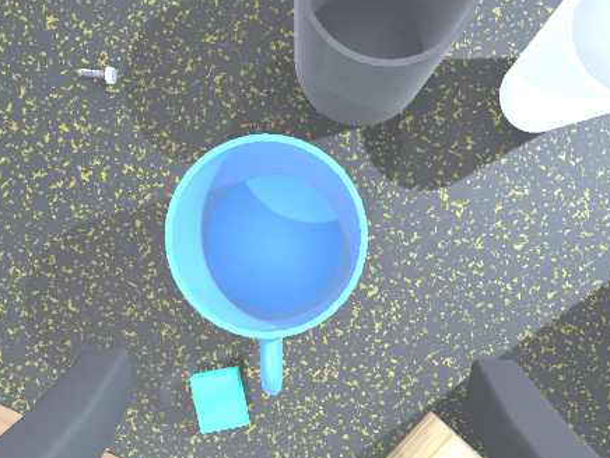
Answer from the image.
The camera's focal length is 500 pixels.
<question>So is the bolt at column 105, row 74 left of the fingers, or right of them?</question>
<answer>left</answer>
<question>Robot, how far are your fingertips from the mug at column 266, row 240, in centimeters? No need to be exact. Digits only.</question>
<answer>21</answer>
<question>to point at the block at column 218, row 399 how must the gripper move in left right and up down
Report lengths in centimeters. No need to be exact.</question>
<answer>5 to the left, 13 down</answer>
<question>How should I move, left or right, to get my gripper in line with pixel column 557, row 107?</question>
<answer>right</answer>
